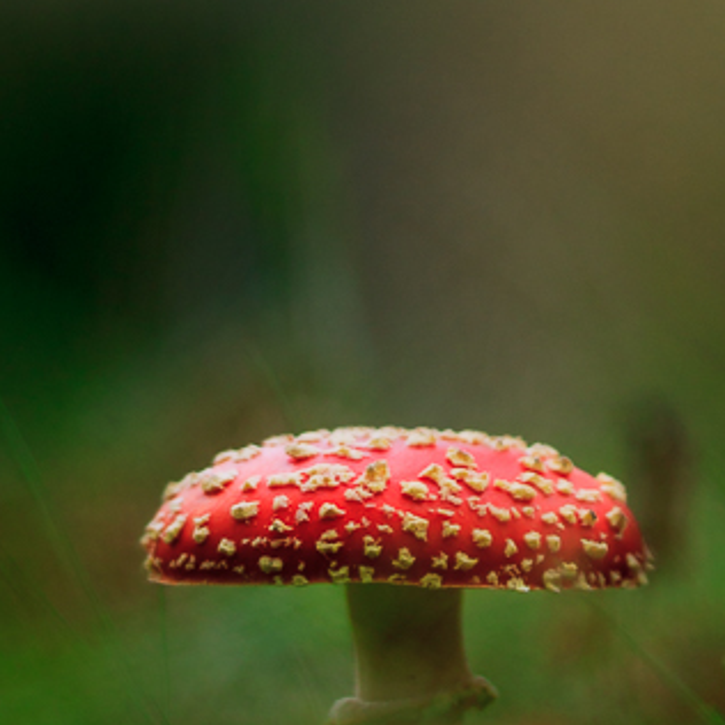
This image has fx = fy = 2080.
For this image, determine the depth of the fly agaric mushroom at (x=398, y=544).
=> roughly 40.0 cm
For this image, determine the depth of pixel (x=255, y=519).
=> roughly 40.7 cm
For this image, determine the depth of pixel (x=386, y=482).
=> roughly 40.7 cm
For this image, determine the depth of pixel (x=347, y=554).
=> roughly 40.1 cm
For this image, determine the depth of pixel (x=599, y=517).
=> roughly 41.9 cm
